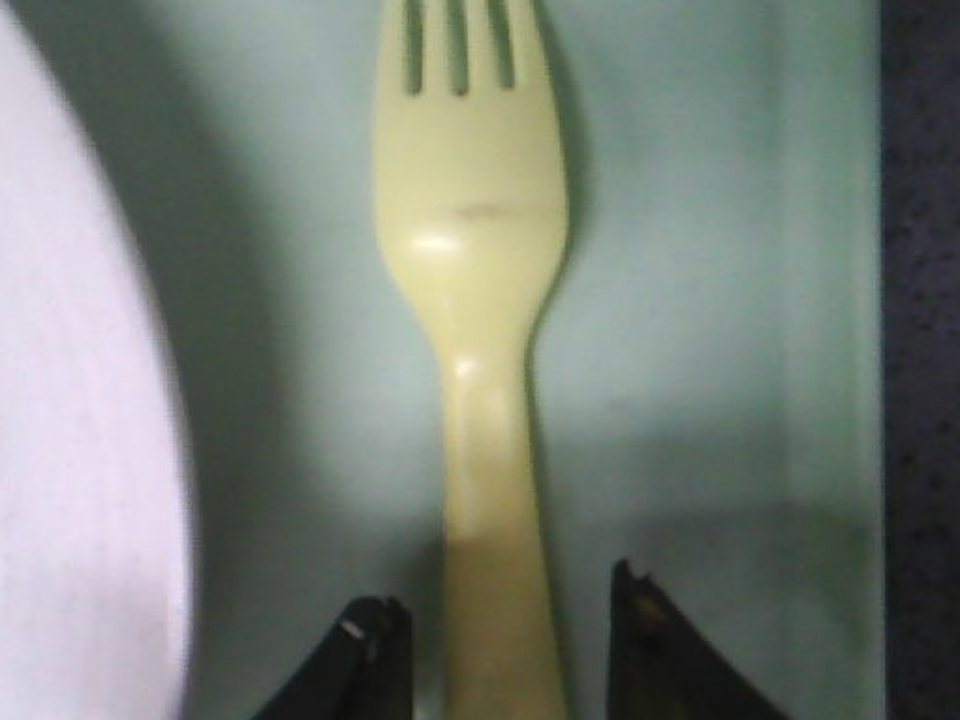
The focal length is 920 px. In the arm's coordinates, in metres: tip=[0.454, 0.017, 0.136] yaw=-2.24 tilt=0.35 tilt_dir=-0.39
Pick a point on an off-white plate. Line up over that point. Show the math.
Off-white plate: at (40, 510)
Spot straight below the gripper: (519, 637)
Gap right in the image ≈ -0.068 m
Gap up in the image ≈ 0.019 m
Image right, in the arm's axes = (cos(yaw), sin(yaw)) = (cos(-2.24), sin(-2.24)) = (-0.620, -0.784)
Image up, in the arm's axes = (-sin(yaw), cos(yaw)) = (0.784, -0.620)
Move = gap right · image right + gap up · image up = -0.068 · (-0.620, -0.784) + 0.019 · (0.784, -0.620) = (0.057, 0.042) m
Target = tip + move = (0.454, 0.017) + (0.057, 0.042) = (0.511, 0.059) m
Distance to move = √(0.057² + 0.042²) = 0.071 m
Lined up before the move (within 0.02 m)? 0.071 ≥ 0.02, so no
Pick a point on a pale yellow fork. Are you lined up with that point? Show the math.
Pale yellow fork: at (466, 162)
Spot straight below the gripper: (519, 637)
Gap right in the image ≈ -0.005 m
Gap up in the image ≈ 0.065 m
Image right, in the arm's axes = (cos(yaw), sin(yaw)) = (cos(-2.24), sin(-2.24)) = (-0.620, -0.784)
Image up, in the arm's axes = (-sin(yaw), cos(yaw)) = (0.784, -0.620)
Move = gap right · image right + gap up · image up = -0.005 · (-0.620, -0.784) + 0.065 · (0.784, -0.620) = (0.054, -0.036) m
Target = tip + move = (0.454, 0.017) + (0.054, -0.036) = (0.508, -0.019) m
Distance to move = √(0.054² + (-0.036)²) = 0.065 m
Lined up (within 0.02 m)? 0.065 ≥ 0.02, so no
